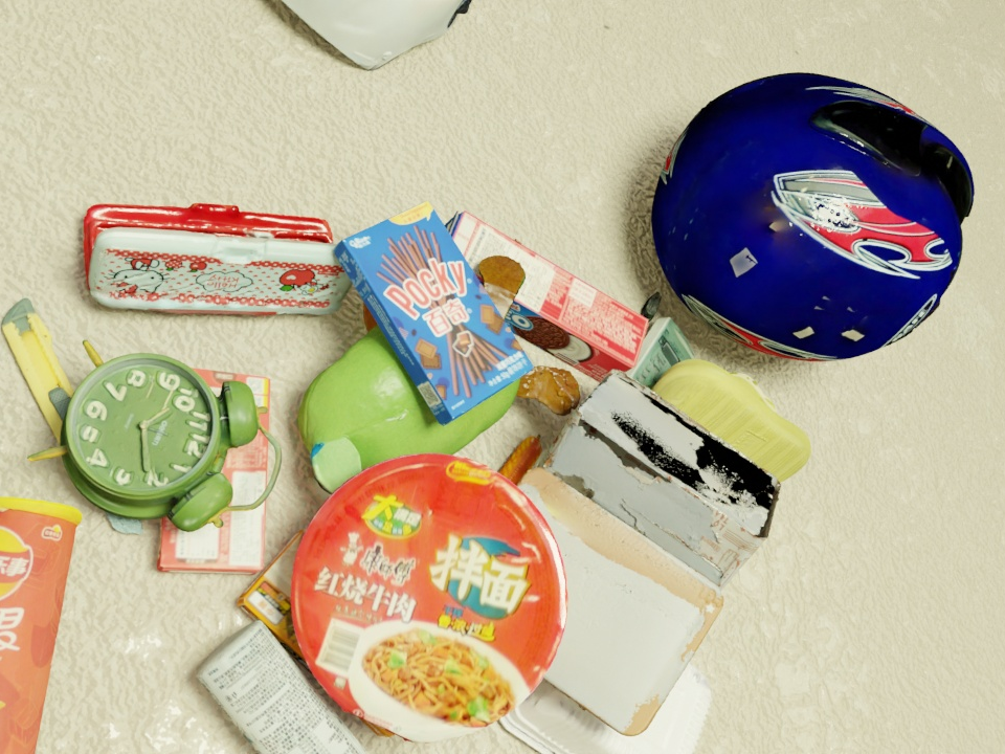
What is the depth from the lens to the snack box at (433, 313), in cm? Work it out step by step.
Edges: (379, 222), (487, 398)
Physical span across the view ≈ 15.7 cm
Span in pixels = sqrt((487 - 379)^2 + (398 - 222)^2) = 206 px
Focal length ≈ 960 px
Distance = focal length * physical span / span in pixels = 960 * 15.7 / 206 = 73.2 cm
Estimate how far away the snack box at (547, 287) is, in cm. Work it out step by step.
Edges: (446, 226), (642, 342)
Physical span across the view ≈ 20.7 cm
Span in pixels = sqrt((642 - 446)^2 + (342 - 226)^2) = 228 px
Distance = focal length * physical span / span in pixels = 960 * 20.7 / 228 = 87.2 cm
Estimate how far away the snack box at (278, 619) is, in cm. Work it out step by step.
Edges: (298, 531), (391, 736)
Physical span across the view ≈ 17.1 cm
Span in pixels = sqrt((391 - 298)^2 + (736 - 531)^2) = 225 px
Distance = focal length * physical span / span in pixels = 960 * 17.1 / 225 = 73.0 cm
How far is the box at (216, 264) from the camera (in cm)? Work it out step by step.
Edges: (84, 268), (342, 269)
Physical span across the view ≈ 19.9 cm
Span in pixels = sqrt((342 - 84)^2 + (269 - 268)^2) = 258 px
Distance = focal length * physical span / span in pixels = 960 * 19.9 / 258 = 74.0 cm
